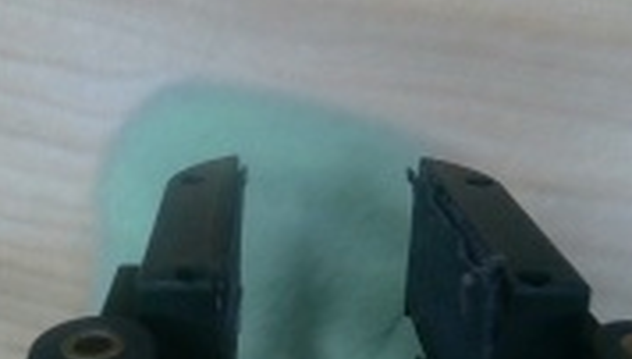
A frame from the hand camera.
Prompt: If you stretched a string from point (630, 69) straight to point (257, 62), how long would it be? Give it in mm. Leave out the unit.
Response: 79

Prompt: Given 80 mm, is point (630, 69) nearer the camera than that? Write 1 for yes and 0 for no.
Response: 0

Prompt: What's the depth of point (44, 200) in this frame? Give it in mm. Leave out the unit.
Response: 167

